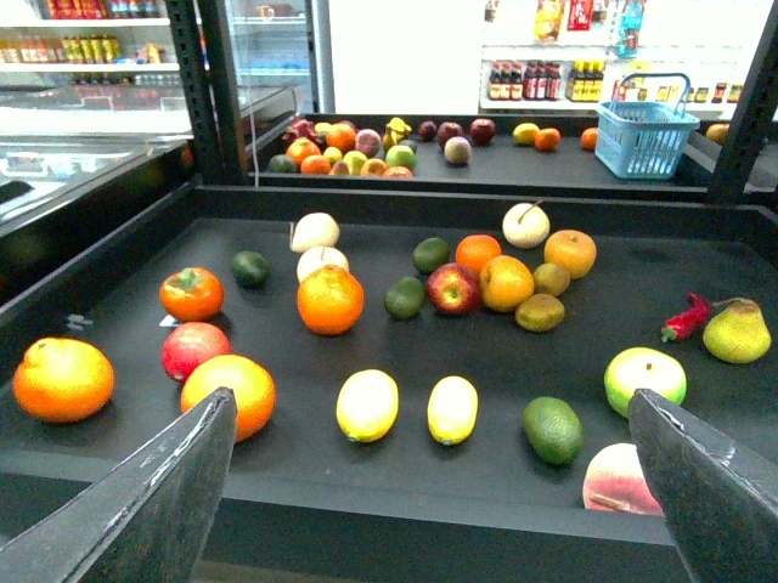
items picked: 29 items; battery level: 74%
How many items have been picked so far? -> 29 items have been picked so far.
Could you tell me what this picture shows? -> Various fruits, including oranges, lemons and pears, are spread out on a dark display surface in a shop-like setting, with more fruit, a light blue basket and shelves of bottles behind, and two dark gripper fingers in the foreground.
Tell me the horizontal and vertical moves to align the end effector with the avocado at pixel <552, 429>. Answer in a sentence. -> Shift it 15.8 cm to the right and 29.6 cm down.
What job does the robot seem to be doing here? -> It seems to be picking or sorting fruit on a store display.
